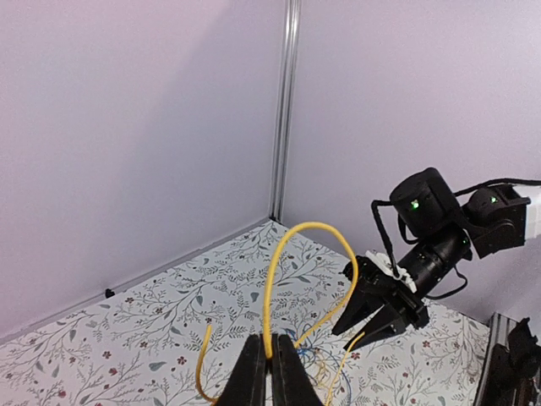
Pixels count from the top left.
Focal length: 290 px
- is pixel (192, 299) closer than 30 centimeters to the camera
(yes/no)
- no
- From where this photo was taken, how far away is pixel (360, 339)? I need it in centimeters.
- roughly 29.3 centimeters
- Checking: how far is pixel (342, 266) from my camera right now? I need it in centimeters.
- roughly 71.0 centimeters
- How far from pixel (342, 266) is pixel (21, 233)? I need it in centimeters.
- roughly 72.4 centimeters
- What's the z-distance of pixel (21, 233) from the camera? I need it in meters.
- roughly 0.389 meters
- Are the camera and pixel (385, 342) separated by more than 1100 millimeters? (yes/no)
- no
